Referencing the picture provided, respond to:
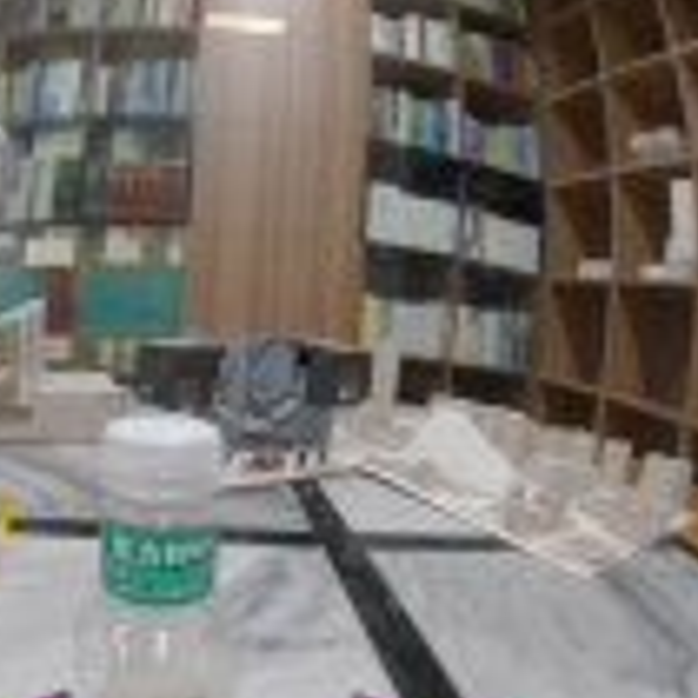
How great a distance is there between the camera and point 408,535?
686 mm

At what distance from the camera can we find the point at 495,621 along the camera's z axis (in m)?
0.485

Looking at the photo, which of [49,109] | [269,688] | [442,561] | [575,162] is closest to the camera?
[269,688]

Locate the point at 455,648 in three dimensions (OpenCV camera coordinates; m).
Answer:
(0.098, 0.236, 0.429)

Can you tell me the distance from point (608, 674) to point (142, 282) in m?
2.308

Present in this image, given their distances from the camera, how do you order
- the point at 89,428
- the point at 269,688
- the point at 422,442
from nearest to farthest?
the point at 269,688
the point at 89,428
the point at 422,442

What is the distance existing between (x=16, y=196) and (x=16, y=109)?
42.4 centimetres

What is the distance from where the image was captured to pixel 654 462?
0.991m

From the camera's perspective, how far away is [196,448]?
17.9 centimetres

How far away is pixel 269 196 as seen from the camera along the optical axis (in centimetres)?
243.9

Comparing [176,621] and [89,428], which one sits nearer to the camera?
[176,621]

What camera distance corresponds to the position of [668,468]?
966mm

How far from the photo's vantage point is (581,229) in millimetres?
2825

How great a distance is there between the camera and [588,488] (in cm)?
100.1

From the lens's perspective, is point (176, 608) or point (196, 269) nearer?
point (176, 608)

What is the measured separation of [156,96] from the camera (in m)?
2.295

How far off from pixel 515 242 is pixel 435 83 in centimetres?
89.9

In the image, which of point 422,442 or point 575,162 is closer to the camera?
point 422,442

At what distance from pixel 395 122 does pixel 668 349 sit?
61.91 inches

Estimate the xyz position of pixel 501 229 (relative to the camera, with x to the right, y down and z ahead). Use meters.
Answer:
(0.760, -0.605, 2.745)

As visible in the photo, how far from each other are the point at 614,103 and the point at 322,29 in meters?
1.362

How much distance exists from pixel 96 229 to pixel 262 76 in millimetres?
1012

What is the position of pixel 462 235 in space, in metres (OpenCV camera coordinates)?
(0.548, -0.549, 2.702)
